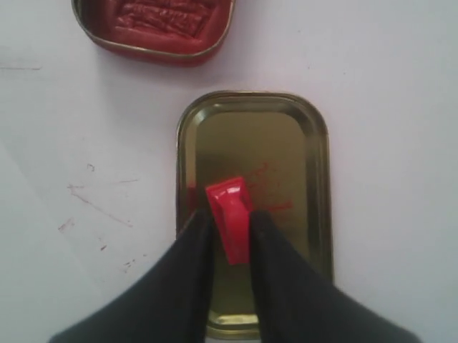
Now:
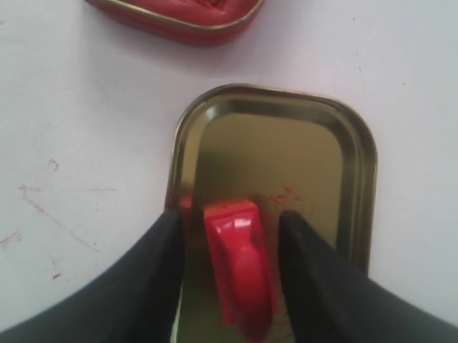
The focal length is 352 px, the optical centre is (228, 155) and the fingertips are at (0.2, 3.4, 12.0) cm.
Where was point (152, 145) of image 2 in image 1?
[160, 144]
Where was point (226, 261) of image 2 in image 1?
[223, 216]
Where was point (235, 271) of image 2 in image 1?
[230, 220]
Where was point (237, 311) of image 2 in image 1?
[234, 247]
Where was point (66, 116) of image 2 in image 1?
[95, 131]
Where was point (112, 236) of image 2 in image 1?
[140, 215]
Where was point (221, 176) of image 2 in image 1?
[214, 162]
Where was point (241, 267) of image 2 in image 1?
[234, 217]
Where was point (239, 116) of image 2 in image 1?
[222, 115]
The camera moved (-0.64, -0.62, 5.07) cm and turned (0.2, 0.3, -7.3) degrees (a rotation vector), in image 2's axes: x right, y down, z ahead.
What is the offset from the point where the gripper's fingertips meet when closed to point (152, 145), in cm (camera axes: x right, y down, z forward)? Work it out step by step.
Same point in image 1: (160, 144)
Lens distortion: small
Corrected for the turn = (160, 144) rotated by (-0.2, -0.3, 7.3) degrees = (160, 137)
Shift in x = 160 − 152 = 8 px, too small to triangulate
Depth by eye ≈ 14.8 cm
Right of the camera = (x − centre x) × depth / focal length = (152 − 228) × 14.8 / 352 = -3.2 cm
Down from the camera = (y − centre y) × depth / focal length = (145 − 155) × 14.8 / 352 = -0.4 cm
From the fingertips = (right, down, depth) − fingertips = (-3.2, -0.4, 14.8) − (0.2, 3.4, 12.0) = (-3.4, -3.8, 2.8) cm
Is that point where the fingertips would close? no
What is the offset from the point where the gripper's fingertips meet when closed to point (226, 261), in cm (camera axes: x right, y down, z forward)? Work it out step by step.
Same point in image 1: (223, 216)
Lens distortion: small
Corrected for the turn = (223, 216) rotated by (-0.2, -0.3, 7.3) degrees = (213, 216)
Shift in y = 216 − 261 = -45 px
Pixels from centre = 216 − 155 = 61 px
Depth = (focal length × move down − pixels from centre × move ahead) / shift = (352 × (-0.62) − 61 × 5.07) / (-45) = (-218.24 − 309.27) / (-45) = -527.51 / (-45) = 11.7 cm
Right of the camera = (x − centre x) × depth / focal length = (226 − 228) × 11.7 / 352 = -0.1 cm
Down from the camera = (y − centre y) × depth / focal length = (261 − 155) × 11.7 / 352 = 3.5 cm
From the fingertips = (right, down, depth) − fingertips = (-0.1, 3.5, 11.7) − (0.2, 3.4, 12.0) = (-0.3, 0.1, -0.3) cm
Is that point where the fingertips would close? yes
